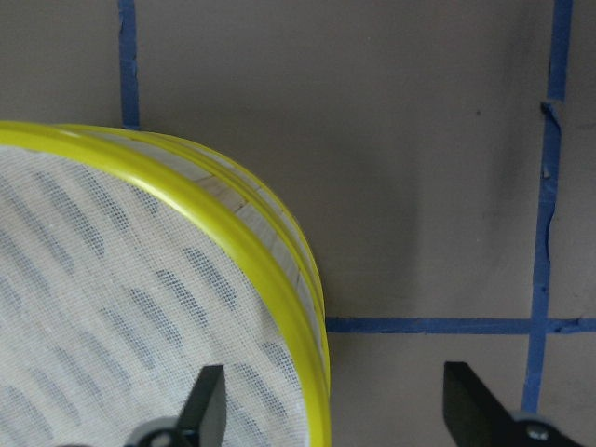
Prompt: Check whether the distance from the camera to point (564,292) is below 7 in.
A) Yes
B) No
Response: B) No

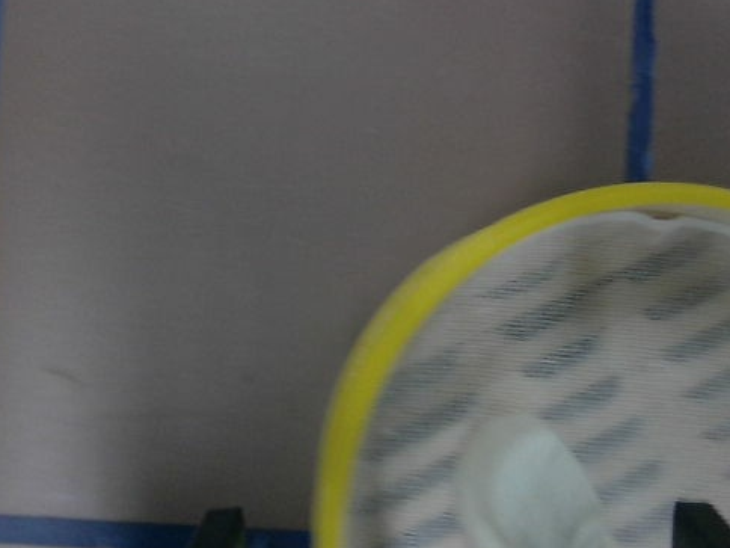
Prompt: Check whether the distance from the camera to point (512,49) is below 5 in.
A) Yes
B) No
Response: B) No

